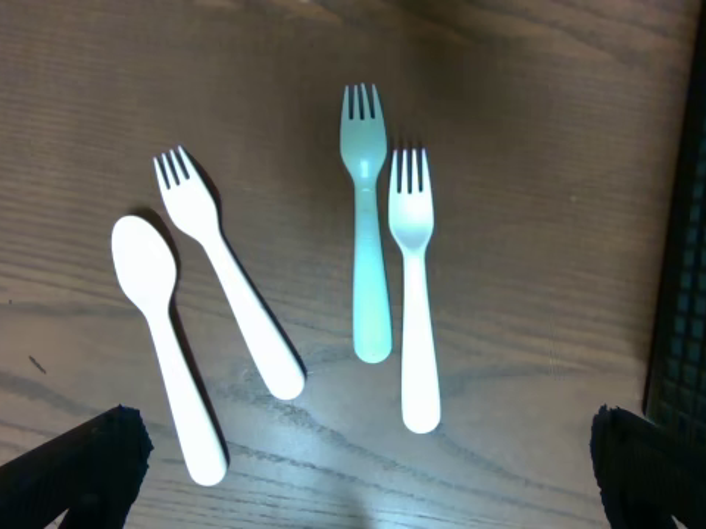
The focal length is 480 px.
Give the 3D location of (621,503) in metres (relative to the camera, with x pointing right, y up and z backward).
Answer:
(0.048, -0.043, -0.084)

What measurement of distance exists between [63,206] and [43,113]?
5.5 cm

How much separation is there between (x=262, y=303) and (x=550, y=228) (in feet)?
0.571

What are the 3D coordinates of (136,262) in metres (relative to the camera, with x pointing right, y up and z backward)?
(-0.123, 0.001, -0.274)

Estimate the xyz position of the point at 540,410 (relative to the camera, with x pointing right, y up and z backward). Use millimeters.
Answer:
(111, -86, -278)

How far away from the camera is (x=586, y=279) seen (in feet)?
0.907

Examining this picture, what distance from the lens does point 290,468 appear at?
281 millimetres

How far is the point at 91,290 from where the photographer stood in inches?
11.06

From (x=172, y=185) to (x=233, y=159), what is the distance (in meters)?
0.037

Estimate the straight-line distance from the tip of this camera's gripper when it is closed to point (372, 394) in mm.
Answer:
190

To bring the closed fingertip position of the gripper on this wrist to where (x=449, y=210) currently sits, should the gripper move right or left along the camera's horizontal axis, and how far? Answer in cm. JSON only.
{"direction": "right", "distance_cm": 5.5}

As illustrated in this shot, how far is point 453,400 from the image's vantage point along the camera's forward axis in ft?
0.915

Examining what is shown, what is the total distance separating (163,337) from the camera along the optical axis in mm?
277

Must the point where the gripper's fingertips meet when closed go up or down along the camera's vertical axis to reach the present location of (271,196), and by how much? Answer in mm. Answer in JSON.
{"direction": "up", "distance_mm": 74}

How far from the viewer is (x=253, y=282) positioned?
280mm

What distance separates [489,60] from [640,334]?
184 millimetres

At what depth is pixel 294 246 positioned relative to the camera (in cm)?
27.9

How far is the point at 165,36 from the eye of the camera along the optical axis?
0.913 feet

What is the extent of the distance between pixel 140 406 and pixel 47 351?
0.063m

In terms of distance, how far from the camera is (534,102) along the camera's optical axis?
0.275 metres

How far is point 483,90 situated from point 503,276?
109mm

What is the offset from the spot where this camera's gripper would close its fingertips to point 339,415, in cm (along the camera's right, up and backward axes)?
(-0.9, -5.4, -18.5)
